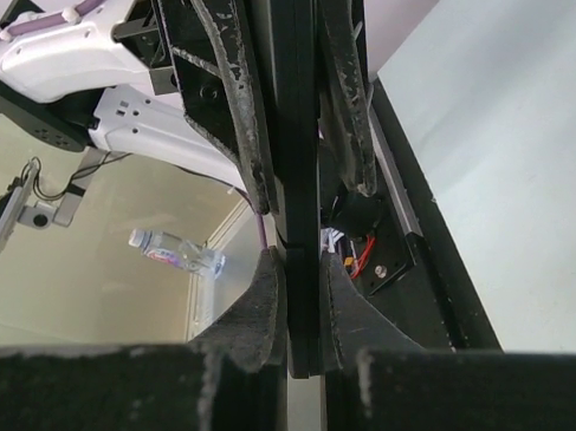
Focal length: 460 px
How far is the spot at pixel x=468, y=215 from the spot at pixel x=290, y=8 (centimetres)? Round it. Estimated: 41 centimetres.
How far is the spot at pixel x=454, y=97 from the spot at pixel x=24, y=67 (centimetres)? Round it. Estimated: 44 centimetres.
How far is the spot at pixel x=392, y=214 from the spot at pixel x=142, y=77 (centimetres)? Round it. Estimated: 32 centimetres.
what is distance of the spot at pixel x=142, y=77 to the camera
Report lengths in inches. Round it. It's roughly 13 inches from the lens.
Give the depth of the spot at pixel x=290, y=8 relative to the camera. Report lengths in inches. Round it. Around 4 inches.
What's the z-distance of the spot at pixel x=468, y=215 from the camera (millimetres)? It's roughly 454 millimetres from the lens.
